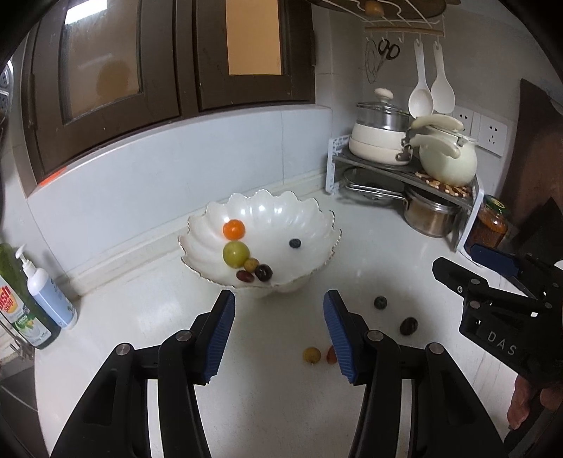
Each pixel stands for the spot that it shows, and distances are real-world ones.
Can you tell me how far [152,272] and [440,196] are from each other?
2.065ft

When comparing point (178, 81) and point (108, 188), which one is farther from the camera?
point (178, 81)

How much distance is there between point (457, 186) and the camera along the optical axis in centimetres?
37.0

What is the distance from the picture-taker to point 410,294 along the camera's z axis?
12.68 inches

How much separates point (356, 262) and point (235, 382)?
29.6cm

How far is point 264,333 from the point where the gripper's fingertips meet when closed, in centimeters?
18.8

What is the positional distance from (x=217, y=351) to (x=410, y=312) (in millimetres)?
330

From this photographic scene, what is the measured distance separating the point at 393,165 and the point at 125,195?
0.589m

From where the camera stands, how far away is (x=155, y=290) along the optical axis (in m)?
0.351

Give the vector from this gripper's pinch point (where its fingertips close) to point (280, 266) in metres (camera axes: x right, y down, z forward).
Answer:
(0.003, 0.013, 0.254)

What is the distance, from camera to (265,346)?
27.2 centimetres

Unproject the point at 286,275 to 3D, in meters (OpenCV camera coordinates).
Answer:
(0.014, 0.061, 0.364)

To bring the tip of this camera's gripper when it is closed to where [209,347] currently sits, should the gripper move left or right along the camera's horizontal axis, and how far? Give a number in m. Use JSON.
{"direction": "left", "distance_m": 0.027}

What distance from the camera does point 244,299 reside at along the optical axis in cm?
33.9

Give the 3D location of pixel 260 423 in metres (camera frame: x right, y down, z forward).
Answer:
(-0.021, 0.214, 0.184)

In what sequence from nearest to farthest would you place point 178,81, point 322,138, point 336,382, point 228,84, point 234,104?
point 336,382 < point 178,81 < point 228,84 < point 234,104 < point 322,138

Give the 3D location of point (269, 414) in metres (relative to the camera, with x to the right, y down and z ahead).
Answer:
(-0.011, 0.206, 0.194)

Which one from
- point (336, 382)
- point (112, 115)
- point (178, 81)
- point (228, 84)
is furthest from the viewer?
point (228, 84)

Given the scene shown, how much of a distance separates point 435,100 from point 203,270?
63.2 centimetres

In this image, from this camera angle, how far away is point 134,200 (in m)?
0.351

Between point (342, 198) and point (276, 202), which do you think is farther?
point (342, 198)

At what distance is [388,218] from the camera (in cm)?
51.5

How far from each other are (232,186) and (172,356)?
454 millimetres

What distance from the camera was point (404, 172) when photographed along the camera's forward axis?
1.418 feet

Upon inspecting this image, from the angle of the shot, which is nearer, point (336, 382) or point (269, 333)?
point (336, 382)

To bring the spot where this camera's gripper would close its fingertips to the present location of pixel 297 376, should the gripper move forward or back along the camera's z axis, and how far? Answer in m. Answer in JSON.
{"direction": "forward", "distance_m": 0.104}

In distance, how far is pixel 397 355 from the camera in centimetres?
6.2
